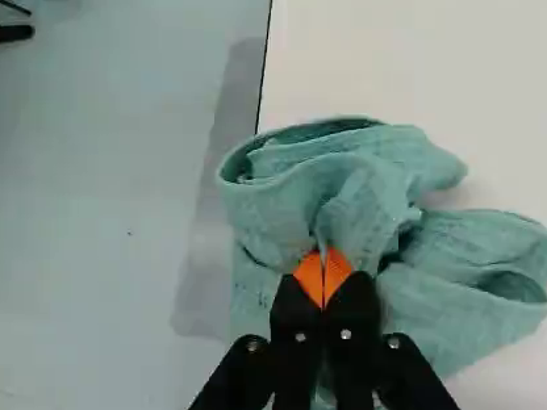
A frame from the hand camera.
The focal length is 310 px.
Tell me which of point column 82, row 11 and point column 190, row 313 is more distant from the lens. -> point column 82, row 11
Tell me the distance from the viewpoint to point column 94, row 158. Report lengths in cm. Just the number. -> 145
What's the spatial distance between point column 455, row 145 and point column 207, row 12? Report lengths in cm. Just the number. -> 152
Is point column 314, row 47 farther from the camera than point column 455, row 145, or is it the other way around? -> point column 314, row 47
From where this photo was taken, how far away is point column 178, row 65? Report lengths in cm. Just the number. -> 141
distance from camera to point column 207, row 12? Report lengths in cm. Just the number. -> 142
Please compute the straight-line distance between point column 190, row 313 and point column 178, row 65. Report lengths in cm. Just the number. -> 101
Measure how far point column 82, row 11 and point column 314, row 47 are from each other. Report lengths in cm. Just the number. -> 202
